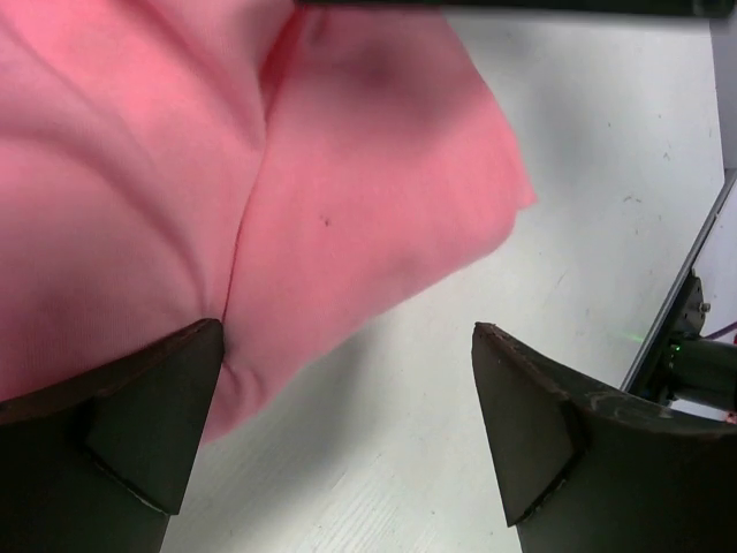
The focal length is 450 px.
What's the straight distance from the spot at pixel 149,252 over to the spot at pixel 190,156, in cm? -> 3.0
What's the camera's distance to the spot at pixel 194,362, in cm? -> 12.8
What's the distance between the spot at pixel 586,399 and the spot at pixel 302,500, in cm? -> 14.6
